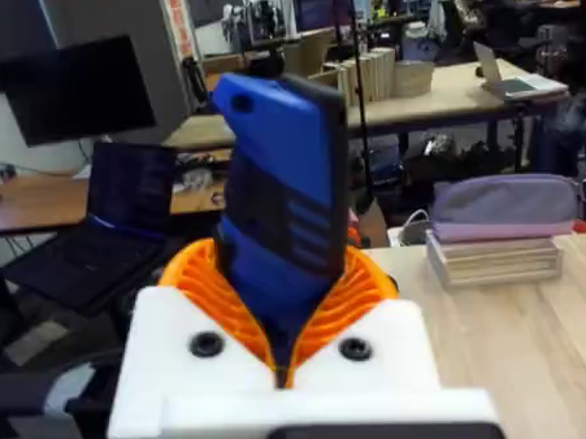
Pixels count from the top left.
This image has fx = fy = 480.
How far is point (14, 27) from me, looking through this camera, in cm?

Around 221.1 cm

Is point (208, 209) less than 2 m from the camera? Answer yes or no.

Yes

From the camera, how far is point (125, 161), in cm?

Around 105.3 cm

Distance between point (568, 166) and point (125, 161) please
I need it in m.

Around 2.135 m

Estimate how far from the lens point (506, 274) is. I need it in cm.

Around 80.1 cm

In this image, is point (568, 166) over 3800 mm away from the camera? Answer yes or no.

No

